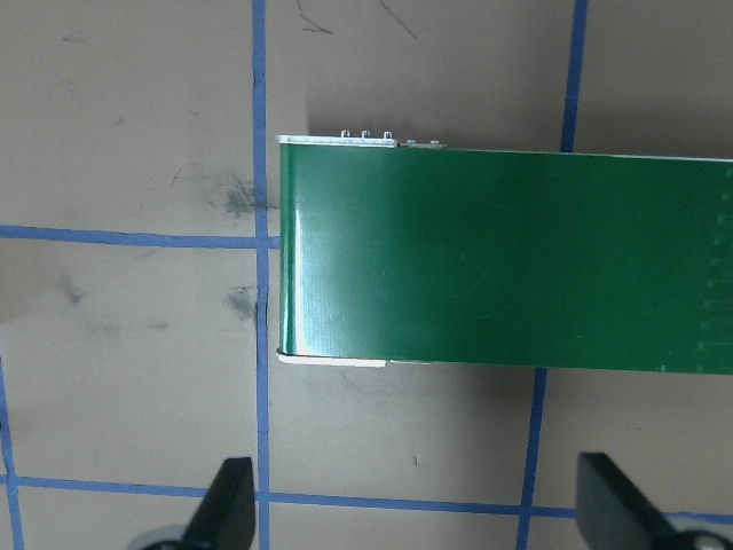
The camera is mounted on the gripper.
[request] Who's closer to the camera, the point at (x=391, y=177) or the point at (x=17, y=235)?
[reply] the point at (x=391, y=177)
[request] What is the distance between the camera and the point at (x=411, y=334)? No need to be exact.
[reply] 0.38 m
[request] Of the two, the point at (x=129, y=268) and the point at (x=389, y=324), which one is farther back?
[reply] the point at (x=129, y=268)
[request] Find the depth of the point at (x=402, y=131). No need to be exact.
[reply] 0.42 m
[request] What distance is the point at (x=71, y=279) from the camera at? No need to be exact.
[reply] 0.45 m
